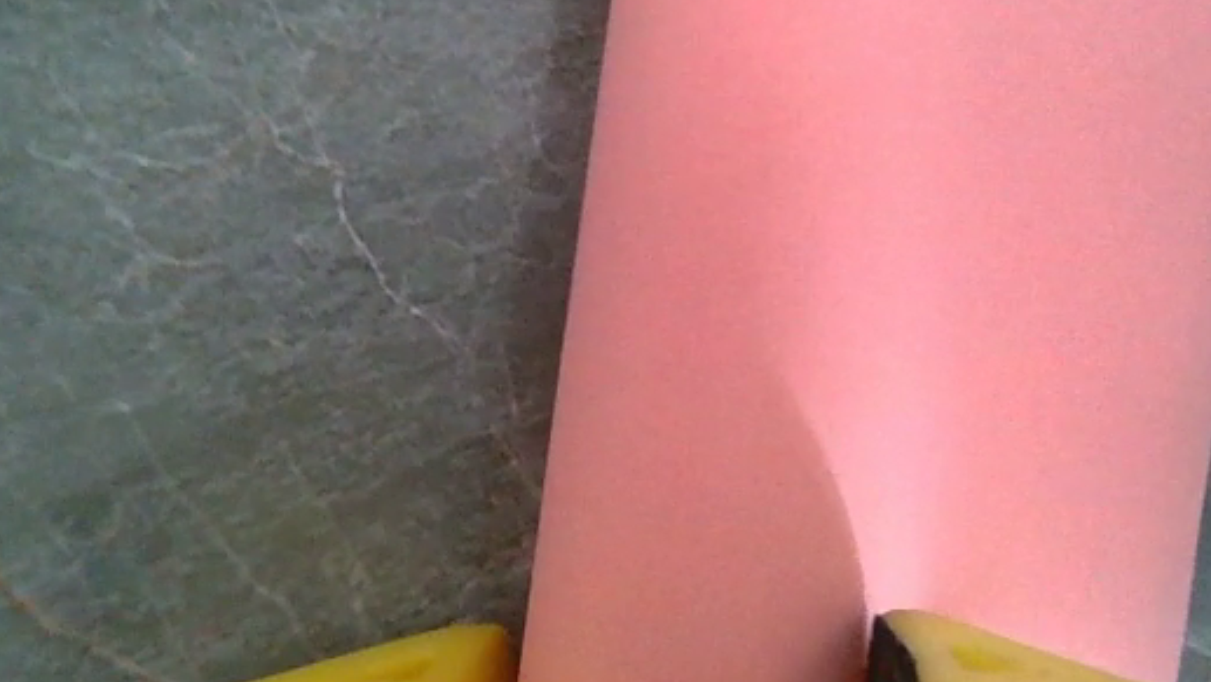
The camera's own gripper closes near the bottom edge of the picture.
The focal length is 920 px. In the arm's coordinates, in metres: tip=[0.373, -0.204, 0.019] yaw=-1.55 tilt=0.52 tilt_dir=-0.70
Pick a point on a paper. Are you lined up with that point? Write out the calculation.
Paper: pixel (931, 223)
Where the gripper would land: (672, 662)
Offset right in the image ≈ 0.029 m
Offset up in the image ≈ 0.044 m
Image right, in the arm's axes = (cos(yaw), sin(yaw)) = (cos(-1.55), sin(-1.55)) = (0.021, -1.000)
Image up, in the arm's axes = (-sin(yaw), cos(yaw)) = (1.000, 0.021)
Move = offset right · image right + offset up · image up = 0.029 · (0.021, -1.000) + 0.044 · (1.000, 0.021) = (0.045, -0.028) m
Goal = tip + move = (0.373, -0.204) + (0.045, -0.028) = (0.418, -0.232) m
Length of the move = √(0.045² + (-0.028)²) = 0.053 m
Lined up (within 0.02 m)? 0.053 ≥ 0.02, so no
